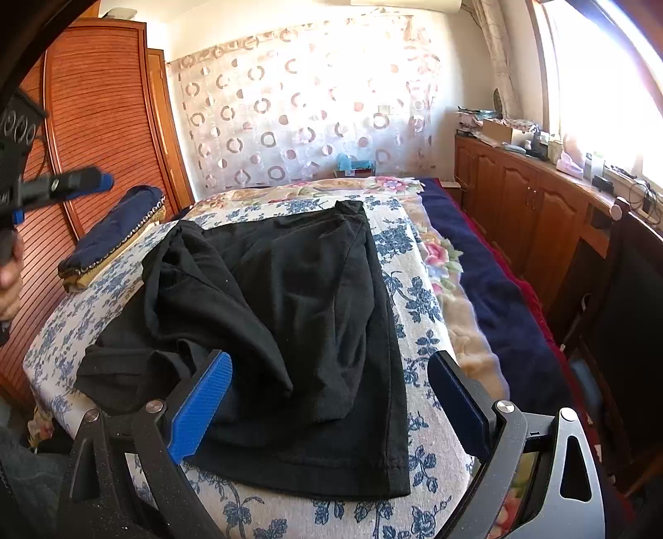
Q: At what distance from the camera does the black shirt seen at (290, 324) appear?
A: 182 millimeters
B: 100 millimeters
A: A: 182 millimeters
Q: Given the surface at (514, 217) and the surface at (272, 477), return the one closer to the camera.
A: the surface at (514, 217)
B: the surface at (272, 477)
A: B: the surface at (272, 477)
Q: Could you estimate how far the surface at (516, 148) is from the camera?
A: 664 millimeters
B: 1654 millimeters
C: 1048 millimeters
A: C: 1048 millimeters
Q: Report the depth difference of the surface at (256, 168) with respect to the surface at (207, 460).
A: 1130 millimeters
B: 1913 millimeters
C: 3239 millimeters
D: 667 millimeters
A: B: 1913 millimeters
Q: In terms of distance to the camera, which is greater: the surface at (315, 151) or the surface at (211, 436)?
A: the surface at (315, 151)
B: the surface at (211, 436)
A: A: the surface at (315, 151)
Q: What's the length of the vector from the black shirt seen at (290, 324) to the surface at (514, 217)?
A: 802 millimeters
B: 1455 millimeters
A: B: 1455 millimeters
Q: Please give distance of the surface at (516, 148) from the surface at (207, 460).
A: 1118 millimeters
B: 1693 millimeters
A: B: 1693 millimeters
